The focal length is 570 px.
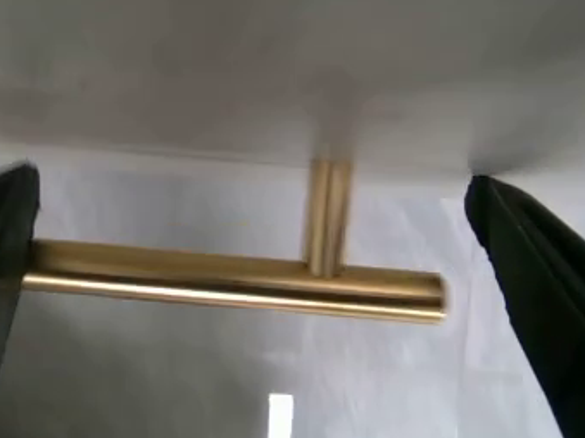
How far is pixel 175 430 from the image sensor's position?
53.8cm

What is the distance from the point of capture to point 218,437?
0.54 m

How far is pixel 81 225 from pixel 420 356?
35.0 centimetres

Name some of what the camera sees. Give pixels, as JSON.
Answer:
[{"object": "handle", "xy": [99, 268]}]

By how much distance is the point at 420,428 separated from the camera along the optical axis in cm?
57.1

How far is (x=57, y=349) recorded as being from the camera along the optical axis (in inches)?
20.38

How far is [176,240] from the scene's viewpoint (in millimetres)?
537

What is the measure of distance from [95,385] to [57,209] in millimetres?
173

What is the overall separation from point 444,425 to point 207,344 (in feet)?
0.80

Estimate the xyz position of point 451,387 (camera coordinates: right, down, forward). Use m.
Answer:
(0.150, 0.162, 0.575)

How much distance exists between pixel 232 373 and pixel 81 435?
6.18 inches

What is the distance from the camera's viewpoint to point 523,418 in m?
0.59

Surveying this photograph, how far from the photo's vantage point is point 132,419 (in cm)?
53.1

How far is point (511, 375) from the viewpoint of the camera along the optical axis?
0.58 meters

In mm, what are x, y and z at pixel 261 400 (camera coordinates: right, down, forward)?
(-32, 174, 547)
